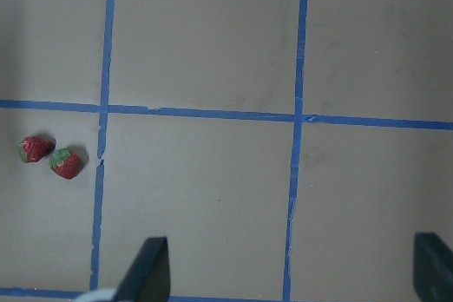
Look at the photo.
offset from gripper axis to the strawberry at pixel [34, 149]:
28 cm left and 4 cm down
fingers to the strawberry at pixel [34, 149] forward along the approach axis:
32 cm
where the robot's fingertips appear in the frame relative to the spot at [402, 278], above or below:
above
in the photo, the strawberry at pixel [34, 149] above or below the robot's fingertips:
above
